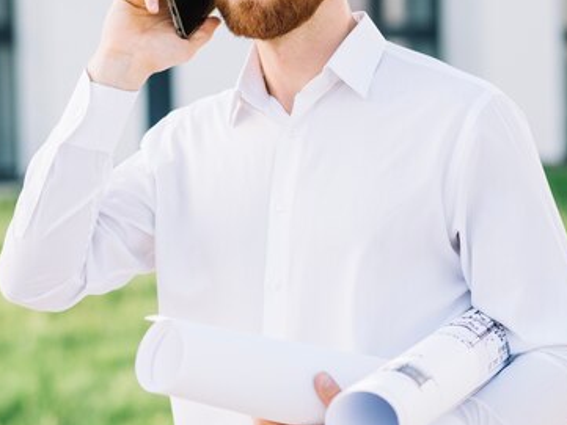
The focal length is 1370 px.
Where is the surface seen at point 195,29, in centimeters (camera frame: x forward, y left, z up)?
(233, 15, 31)

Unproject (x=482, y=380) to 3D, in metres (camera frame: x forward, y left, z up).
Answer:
(1.92, -0.28, -0.23)

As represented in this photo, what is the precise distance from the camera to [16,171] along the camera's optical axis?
31.3ft

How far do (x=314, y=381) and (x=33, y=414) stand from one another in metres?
3.54

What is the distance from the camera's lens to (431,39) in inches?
418

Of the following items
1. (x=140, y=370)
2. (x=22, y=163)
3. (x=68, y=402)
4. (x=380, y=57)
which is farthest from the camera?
(x=22, y=163)

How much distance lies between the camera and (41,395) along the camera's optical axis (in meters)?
5.28

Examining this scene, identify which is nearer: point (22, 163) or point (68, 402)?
point (68, 402)

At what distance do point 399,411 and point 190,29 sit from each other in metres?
0.88

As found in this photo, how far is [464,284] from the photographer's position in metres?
2.12

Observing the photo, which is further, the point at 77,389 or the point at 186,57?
the point at 77,389

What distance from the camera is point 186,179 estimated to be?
7.66 ft

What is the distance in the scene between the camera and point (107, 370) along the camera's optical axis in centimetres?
554

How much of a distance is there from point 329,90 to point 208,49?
6.94 metres

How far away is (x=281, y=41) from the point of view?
223cm

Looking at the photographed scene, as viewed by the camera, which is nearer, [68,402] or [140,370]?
[140,370]

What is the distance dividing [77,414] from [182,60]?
10.2ft

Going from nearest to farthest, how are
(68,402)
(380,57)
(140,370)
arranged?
(140,370), (380,57), (68,402)

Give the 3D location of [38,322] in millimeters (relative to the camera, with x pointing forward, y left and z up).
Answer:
(5989, 1079, -485)

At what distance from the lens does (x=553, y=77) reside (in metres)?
10.3

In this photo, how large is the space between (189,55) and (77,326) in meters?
3.75

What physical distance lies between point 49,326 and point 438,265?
13.3 feet

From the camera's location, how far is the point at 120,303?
20.6 feet
